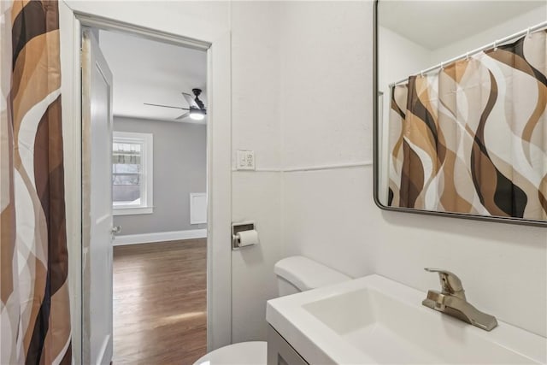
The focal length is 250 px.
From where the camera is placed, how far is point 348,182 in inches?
41.3

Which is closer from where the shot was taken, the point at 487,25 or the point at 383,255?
the point at 487,25

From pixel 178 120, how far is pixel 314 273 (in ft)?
15.2

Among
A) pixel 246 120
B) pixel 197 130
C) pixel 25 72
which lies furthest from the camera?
pixel 197 130

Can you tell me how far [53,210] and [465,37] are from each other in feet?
4.67

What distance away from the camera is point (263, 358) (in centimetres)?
108

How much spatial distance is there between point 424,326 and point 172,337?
1987 millimetres

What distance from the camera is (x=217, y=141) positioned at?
129cm

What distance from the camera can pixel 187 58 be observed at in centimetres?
242

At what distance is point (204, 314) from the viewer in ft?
7.54

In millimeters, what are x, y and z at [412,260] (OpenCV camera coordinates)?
(446, 250, 809)

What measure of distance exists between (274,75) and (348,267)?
3.66ft

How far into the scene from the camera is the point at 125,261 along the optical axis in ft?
12.1

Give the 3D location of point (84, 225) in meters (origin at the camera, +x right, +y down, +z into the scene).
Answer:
(-0.83, 0.19, 1.10)

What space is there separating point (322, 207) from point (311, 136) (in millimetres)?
359

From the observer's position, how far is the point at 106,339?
153 centimetres

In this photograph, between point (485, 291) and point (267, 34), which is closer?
point (485, 291)

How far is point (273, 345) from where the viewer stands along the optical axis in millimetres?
685

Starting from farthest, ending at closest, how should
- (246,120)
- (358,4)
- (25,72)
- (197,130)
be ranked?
(197,130), (246,120), (358,4), (25,72)

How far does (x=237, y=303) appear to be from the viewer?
136 cm

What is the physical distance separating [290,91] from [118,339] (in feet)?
7.32

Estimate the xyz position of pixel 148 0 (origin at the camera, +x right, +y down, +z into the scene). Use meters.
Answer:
(-0.57, -0.83, 1.15)

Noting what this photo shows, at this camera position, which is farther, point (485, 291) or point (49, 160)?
point (49, 160)
